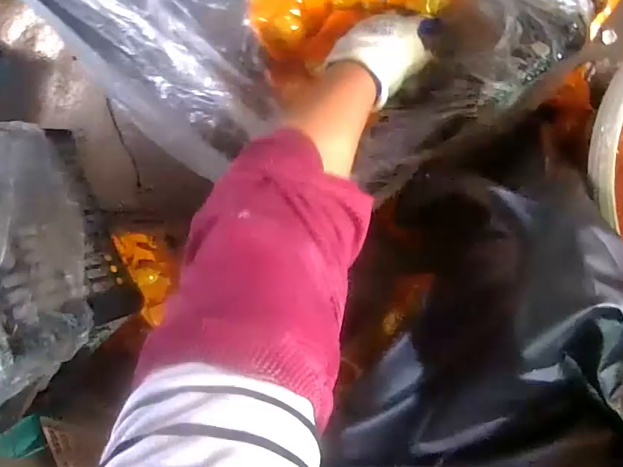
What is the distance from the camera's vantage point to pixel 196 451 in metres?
0.14

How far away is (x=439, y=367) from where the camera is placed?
281 millimetres

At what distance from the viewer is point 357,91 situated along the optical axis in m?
0.34

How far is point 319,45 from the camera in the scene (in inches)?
19.28

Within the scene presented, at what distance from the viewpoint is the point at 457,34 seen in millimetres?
450

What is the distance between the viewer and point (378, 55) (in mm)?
372

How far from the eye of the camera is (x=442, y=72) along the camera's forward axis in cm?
43.6
